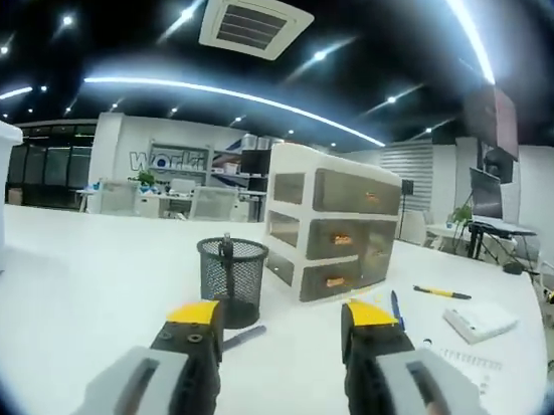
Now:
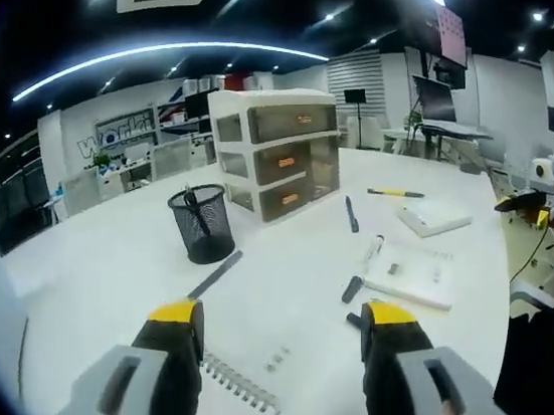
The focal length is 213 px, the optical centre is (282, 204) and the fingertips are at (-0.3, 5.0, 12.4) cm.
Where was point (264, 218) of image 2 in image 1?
[302, 297]
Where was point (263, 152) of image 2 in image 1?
[322, 222]
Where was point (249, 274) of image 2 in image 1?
[272, 353]
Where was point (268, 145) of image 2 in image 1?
[329, 216]
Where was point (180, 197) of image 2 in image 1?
[214, 244]
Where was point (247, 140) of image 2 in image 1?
[308, 204]
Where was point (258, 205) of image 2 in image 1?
[299, 281]
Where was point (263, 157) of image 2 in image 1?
[320, 228]
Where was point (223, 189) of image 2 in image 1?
[266, 251]
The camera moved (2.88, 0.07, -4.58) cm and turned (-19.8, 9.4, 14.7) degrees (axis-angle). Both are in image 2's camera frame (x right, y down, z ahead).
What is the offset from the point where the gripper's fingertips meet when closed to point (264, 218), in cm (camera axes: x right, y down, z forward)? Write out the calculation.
In image 1: (302, 297)
Lens distortion: too large to triangulate
Depth by eye ≈ 36.7 cm
Right of the camera = (x - centre x) × depth / focal length = (264 - 282) × 36.7 / 213 = -3.1 cm
Down from the camera = (y - centre y) × depth / focal length = (218 - 204) × 36.7 / 213 = 2.4 cm
From the fingertips = (right, down, depth) - fingertips = (-3.1, 2.4, 36.7) - (-0.3, 5.0, 12.4) = (-2.8, -2.6, 24.3) cm
Between the fingers? no
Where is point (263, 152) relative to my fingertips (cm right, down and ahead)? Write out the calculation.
In image 1: (322, 222)
Lens distortion: small
With the camera's turn undone = (322, 222) rotated by (19.8, -9.4, -14.7) degrees = (281, 141)
Disparity in x = 281 - 263 = 18 px
Pixels from centre = 281 - 282 = -1 px
Depth = (focal length × move right - pixels from centre × move ahead) / disparity = (213 × 2.88 - (-1) × (-4.58)) / 18 = (613.44 - 4.58) / 18 = 608.86 / 18 = 33.8 cm
Right of the camera ≈ -3.1 cm
Down from the camera ≈ -8.6 cm
From the fingertips = (right, down, depth) - fingertips = (-3.1, -8.6, 33.8) - (-0.3, 5.0, 12.4) = (-2.8, -13.6, 21.4) cm
Between the fingers? no
